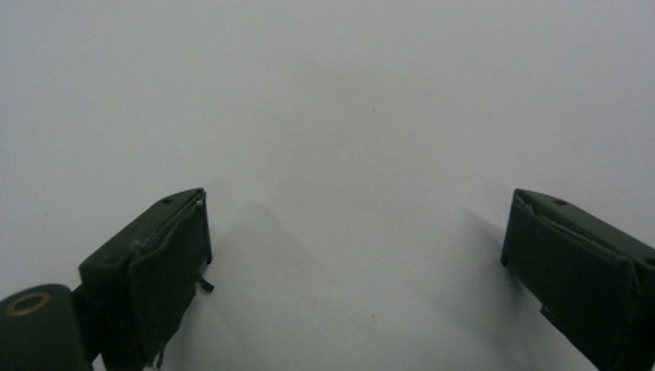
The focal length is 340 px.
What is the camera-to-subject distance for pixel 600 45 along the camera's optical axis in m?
0.15

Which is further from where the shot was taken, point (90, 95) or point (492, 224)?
point (90, 95)

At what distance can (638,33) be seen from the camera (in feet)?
0.49

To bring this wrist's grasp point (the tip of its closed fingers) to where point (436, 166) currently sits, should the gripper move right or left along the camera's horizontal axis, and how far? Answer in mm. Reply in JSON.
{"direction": "right", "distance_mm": 30}

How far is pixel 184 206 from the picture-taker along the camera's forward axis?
0.08 meters

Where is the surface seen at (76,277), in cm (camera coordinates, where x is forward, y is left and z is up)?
(9.9, 7.5, -2.8)

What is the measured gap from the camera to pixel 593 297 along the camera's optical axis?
6.1cm

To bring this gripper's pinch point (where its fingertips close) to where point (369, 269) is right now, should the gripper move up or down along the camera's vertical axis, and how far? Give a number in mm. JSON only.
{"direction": "down", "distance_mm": 19}

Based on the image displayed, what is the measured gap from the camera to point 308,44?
5.73 inches

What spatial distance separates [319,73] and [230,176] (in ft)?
0.19

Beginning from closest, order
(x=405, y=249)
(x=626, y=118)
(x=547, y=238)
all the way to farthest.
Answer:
(x=547, y=238) < (x=405, y=249) < (x=626, y=118)

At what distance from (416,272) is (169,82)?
4.65 inches

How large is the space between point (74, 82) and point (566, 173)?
19.1 centimetres

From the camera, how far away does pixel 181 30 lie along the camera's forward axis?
14.9cm

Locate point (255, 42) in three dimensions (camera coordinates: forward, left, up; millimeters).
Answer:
(146, 31, 62)

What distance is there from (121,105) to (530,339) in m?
0.16

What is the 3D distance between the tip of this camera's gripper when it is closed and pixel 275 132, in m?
0.04

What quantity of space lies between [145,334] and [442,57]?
0.14 m

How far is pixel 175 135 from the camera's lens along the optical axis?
123 mm

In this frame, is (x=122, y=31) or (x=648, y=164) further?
(x=122, y=31)

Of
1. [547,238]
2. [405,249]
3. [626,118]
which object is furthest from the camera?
[626,118]

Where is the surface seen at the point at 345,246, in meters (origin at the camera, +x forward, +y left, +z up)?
(0.105, -0.006, -0.019)

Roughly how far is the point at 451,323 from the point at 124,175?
0.12 metres

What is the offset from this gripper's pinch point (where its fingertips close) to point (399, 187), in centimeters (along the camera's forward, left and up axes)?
(0.2, -1.6, 0.6)

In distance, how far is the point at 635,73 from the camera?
0.459 ft

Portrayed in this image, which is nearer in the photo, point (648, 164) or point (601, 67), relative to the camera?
point (648, 164)

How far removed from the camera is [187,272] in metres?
0.08
